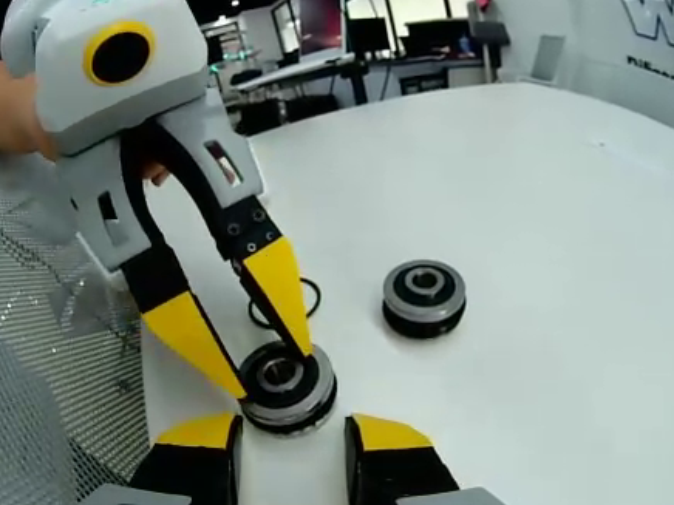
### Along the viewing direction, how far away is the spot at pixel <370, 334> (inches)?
6.3 inches

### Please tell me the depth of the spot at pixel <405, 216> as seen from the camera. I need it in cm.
25.1 centimetres

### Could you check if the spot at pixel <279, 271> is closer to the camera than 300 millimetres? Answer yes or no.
yes

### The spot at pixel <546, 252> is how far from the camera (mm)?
190 millimetres

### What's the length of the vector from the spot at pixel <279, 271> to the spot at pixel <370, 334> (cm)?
6.2 centimetres

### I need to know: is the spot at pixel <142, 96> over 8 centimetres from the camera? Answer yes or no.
yes

